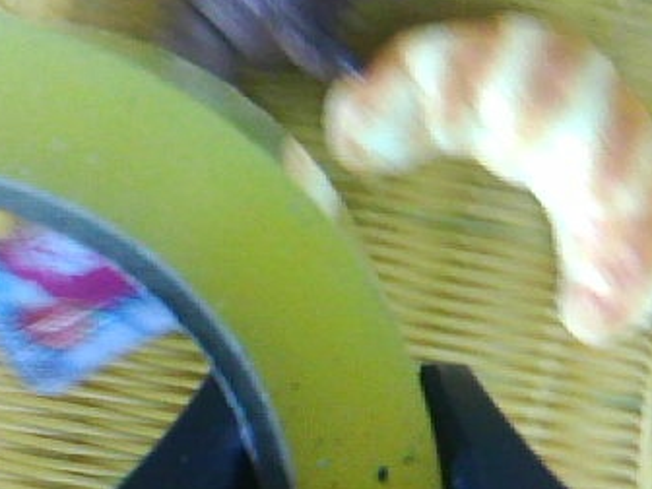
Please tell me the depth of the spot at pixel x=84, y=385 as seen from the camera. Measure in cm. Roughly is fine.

31 centimetres

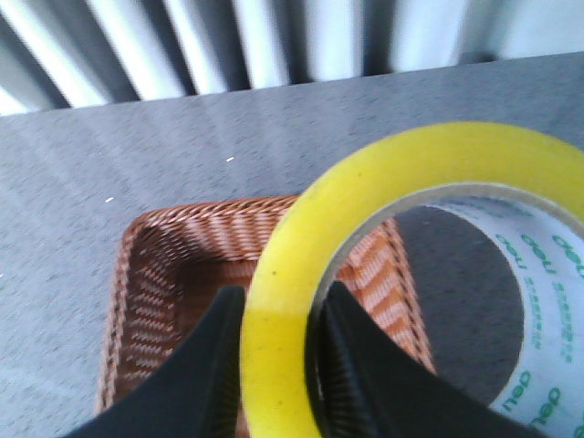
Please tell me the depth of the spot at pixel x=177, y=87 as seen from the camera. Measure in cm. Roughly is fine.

58 centimetres

